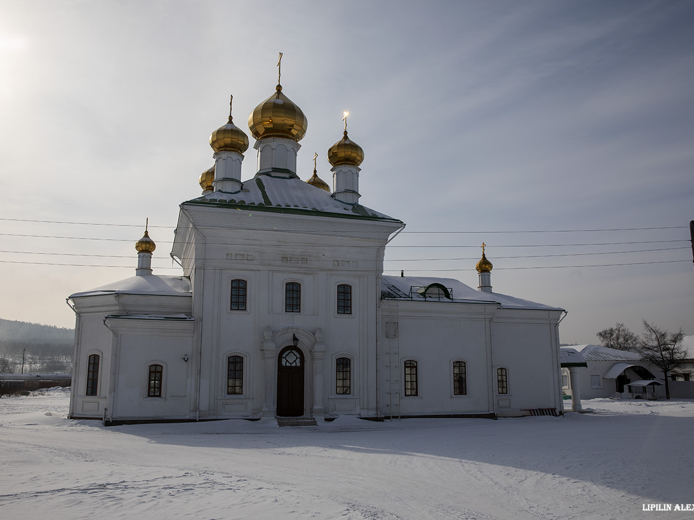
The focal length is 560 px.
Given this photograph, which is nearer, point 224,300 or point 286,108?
point 224,300

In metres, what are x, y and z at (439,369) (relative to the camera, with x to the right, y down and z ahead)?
(3.48, 4.10, 20.98)

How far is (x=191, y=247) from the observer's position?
66.0 feet

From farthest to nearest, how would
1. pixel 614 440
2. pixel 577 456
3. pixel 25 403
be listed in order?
pixel 25 403 > pixel 614 440 > pixel 577 456

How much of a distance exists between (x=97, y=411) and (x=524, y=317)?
53.8ft

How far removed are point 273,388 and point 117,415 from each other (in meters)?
4.79

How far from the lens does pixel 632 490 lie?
343 inches

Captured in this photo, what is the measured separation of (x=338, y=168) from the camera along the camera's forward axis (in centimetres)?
2218

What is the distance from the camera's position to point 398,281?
23.8 meters

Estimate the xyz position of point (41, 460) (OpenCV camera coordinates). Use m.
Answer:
(-5.53, 3.64, 10.02)

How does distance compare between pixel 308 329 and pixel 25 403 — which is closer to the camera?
pixel 308 329

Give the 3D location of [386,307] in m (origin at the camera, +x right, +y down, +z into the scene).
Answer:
(1.45, 1.75, 20.54)

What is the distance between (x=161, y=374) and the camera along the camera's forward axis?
57.6 feet

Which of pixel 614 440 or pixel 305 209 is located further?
pixel 305 209

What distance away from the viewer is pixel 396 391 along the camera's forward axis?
20.0 metres

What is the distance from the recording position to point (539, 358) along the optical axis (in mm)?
22995

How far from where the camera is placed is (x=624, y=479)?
9397 mm

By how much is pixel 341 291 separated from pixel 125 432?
829 centimetres

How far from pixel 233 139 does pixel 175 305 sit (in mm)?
6465

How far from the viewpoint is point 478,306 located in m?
21.8

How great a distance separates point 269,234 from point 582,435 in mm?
11271

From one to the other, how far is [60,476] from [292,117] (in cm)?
1642

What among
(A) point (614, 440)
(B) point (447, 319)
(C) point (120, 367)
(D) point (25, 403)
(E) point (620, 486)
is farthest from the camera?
(D) point (25, 403)
